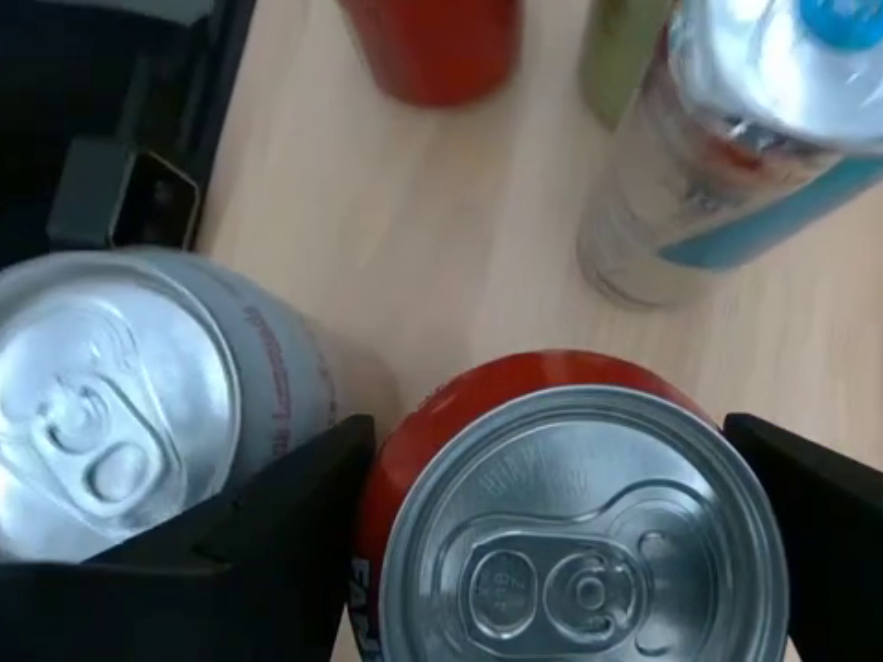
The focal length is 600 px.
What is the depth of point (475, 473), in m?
0.077
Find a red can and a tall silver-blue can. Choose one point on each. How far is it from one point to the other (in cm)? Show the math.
Red can: pixel (571, 532), depth ~ 7.7 cm
Tall silver-blue can: pixel (802, 131), depth ~ 9.3 cm
Offset across the image ~ 6.9 cm
Depth offset = 9.3 - 7.7 = 1.6 cm
Total distance = sqrt(offset across the image**2 + depth offset**2) = sqrt(6.9**2 + 1.6**2) = 7.1 cm
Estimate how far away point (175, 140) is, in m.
0.265
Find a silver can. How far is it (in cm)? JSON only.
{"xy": [92, 423], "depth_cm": 9.1}
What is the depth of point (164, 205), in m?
0.241
